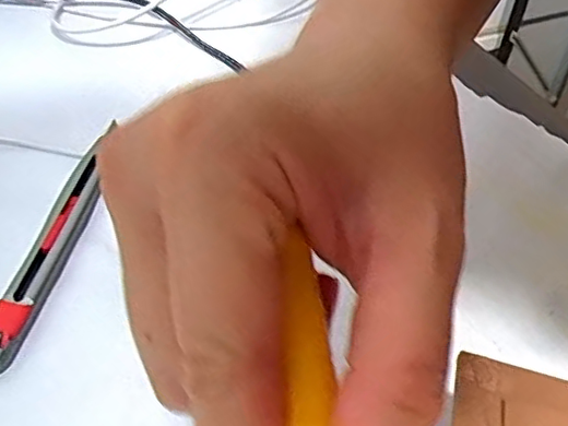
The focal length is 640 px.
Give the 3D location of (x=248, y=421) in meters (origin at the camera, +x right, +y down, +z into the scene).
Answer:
(-0.006, 0.038, 0.116)

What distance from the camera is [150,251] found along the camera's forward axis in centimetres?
13.1

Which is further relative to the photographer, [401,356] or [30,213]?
[30,213]

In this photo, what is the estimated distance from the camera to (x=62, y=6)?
1.474 feet

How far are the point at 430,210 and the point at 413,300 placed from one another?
0.79 inches

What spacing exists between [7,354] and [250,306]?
18.3 centimetres

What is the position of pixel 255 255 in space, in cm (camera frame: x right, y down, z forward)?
(-0.5, 0.8, 11.8)

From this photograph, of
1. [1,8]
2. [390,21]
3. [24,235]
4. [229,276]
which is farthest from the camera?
[1,8]

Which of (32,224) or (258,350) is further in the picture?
(32,224)

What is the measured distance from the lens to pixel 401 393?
0.390ft

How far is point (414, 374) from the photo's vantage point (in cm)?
12.0

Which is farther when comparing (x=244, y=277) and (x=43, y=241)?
(x=43, y=241)

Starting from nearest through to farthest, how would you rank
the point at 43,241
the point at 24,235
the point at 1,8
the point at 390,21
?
1. the point at 390,21
2. the point at 43,241
3. the point at 24,235
4. the point at 1,8

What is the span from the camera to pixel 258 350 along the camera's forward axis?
0.388 ft

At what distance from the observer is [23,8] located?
44.6 cm

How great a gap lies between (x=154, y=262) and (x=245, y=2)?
384mm

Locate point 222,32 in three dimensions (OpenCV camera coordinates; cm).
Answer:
(-4.4, -12.8, 45.4)

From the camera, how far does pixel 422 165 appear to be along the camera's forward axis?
13.7cm

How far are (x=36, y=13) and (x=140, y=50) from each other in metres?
0.079

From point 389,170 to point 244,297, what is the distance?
41 mm

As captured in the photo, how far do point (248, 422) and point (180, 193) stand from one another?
0.144ft

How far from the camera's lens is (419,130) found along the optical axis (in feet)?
0.485

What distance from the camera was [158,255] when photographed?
13.0 cm
